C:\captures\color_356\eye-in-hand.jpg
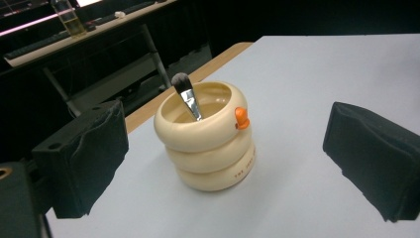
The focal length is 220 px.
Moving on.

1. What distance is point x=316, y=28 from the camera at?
Roughly 73.0 cm
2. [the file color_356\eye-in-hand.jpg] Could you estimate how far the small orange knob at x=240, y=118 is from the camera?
Roughly 20.5 cm
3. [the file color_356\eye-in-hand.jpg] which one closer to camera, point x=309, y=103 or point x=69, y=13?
Point x=309, y=103
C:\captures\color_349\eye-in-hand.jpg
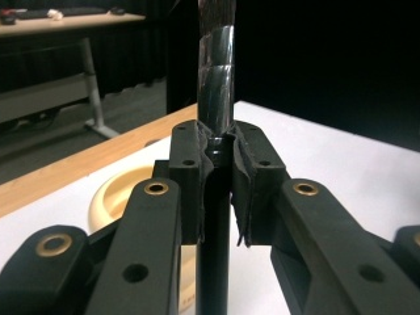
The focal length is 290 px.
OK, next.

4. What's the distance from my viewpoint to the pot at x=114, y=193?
Roughly 25.2 cm
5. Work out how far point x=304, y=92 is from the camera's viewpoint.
Roughly 77.5 cm
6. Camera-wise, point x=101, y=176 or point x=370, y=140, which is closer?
Point x=101, y=176
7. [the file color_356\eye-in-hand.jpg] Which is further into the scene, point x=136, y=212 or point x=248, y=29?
Point x=248, y=29
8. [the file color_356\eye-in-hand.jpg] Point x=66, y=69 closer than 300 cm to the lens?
Yes
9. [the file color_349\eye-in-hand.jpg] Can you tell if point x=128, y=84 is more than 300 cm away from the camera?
No
